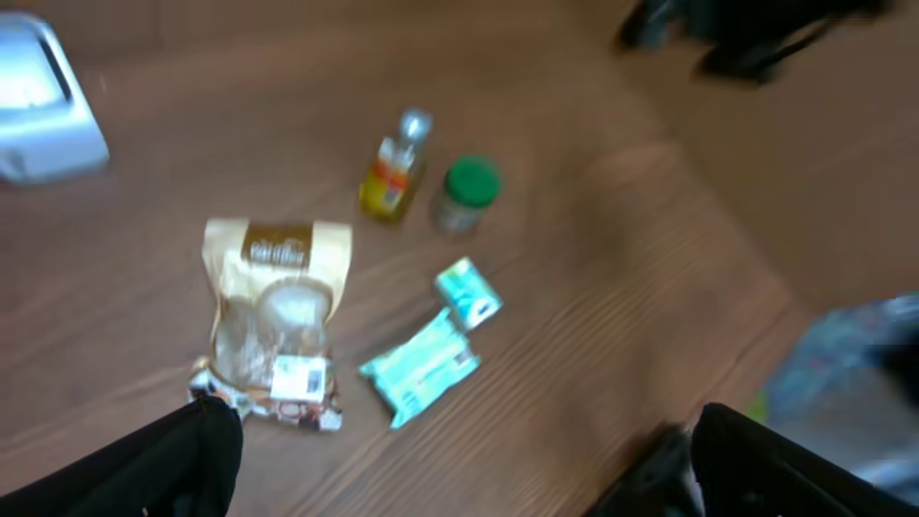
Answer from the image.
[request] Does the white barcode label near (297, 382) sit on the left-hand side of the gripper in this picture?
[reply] Yes
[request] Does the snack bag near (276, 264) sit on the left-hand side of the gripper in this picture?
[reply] Yes
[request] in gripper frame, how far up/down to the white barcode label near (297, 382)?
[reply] 231 millimetres down
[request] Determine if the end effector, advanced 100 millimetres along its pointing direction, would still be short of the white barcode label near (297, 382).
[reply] Yes
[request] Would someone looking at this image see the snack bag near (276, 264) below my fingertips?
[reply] No
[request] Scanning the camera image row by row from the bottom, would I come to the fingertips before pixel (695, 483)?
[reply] No
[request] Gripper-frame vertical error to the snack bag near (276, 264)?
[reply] 150 millimetres down
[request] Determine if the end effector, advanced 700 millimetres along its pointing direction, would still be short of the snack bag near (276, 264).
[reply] No
